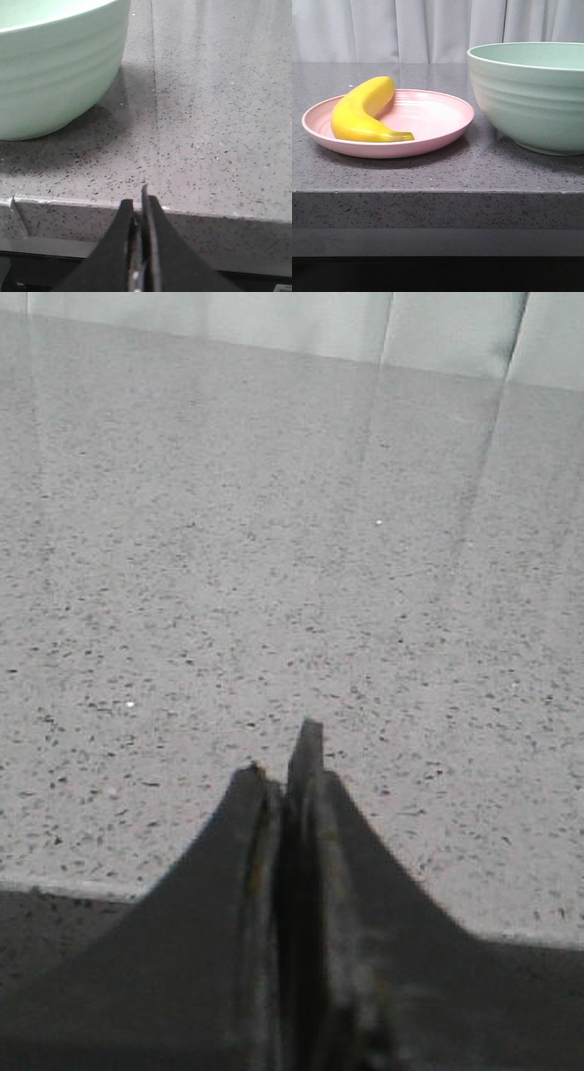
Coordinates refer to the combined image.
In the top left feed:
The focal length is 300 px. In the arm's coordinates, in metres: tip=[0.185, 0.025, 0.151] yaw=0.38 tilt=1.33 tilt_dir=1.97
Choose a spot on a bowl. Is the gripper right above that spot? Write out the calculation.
Bowl: at (27, 79)
Going straight down, the gripper lands at: (150, 282)
Offset right in the picture ≈ -0.057 m
Offset up in the picture ≈ 0.075 m
Picture right, in the arm's axes = (cos(yaw), sin(yaw)) = (cos(0.38), sin(0.38)) = (0.929, 0.371)
Picture up, in the arm's axes = (-sin(yaw), cos(yaw)) = (-0.371, 0.929)
Move = offset right * picture right + offset up * picture up = -0.057 * (0.929, 0.371) + 0.075 * (-0.371, 0.929) = (-0.081, 0.049) m
Target = tip + move = (0.185, 0.025) + (-0.081, 0.049) = (0.104, 0.074) m
Distance to move = sqrt((-0.081)^2 + 0.049^2) = 0.095 m
Lined up (within 0.02 m)? 0.095 >= 0.02, so no
